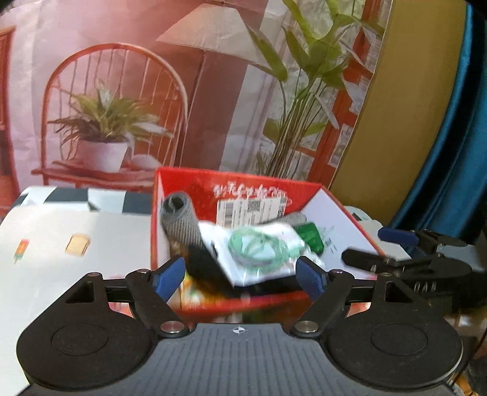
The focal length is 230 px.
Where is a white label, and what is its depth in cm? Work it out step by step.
Location: (234, 213)
Endpoints: (216, 214), (284, 210)
Size in pixels = √((284 - 216)² + (214 - 210)²) = 68 px
Actual size ≈ 13.0 cm
Distance from the camera = focal length · actual size / size in pixels = 230 · 13.0 / 68 = 44.0 cm
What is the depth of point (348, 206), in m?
0.801
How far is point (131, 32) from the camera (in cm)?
36.0
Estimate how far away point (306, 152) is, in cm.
66.8
